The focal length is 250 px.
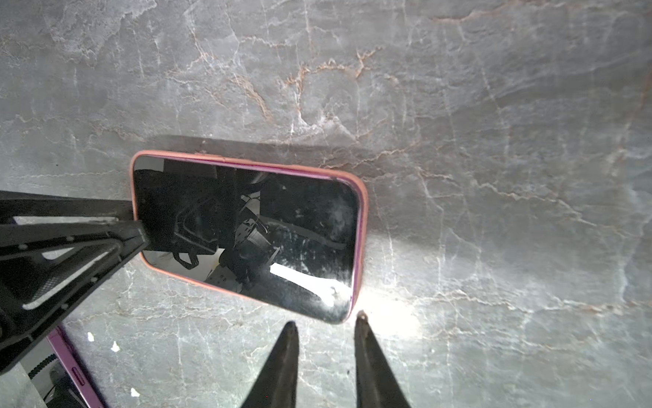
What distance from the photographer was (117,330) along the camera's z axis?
0.696 feet

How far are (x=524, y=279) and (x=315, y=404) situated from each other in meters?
0.14

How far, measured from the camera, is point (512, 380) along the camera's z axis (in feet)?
0.42

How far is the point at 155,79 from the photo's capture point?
6.01 inches

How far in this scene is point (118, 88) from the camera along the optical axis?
0.16 metres

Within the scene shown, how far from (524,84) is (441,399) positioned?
0.15 metres

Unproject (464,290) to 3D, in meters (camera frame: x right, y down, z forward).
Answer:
(0.068, 0.039, 0.125)

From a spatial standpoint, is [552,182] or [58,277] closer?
[552,182]

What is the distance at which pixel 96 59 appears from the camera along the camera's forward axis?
6.43 inches

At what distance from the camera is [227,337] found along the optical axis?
0.580 ft

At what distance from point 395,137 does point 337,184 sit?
0.04m

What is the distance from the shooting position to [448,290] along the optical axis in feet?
0.42

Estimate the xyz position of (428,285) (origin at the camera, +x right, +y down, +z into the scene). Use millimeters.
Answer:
(52, 39, 129)

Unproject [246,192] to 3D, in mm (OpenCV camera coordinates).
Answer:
(-43, -6, 135)

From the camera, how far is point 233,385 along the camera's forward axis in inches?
7.25

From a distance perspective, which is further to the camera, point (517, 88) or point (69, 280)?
point (69, 280)

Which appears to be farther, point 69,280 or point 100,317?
point 100,317

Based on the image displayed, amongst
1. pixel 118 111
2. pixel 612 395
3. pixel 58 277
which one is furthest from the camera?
pixel 118 111

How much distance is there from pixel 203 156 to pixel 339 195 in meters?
0.08

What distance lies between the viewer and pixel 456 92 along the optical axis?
0.11 m

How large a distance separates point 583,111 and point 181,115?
0.653 ft

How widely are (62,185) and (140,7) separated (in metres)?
0.15

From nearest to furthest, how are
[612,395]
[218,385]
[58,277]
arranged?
[612,395]
[58,277]
[218,385]
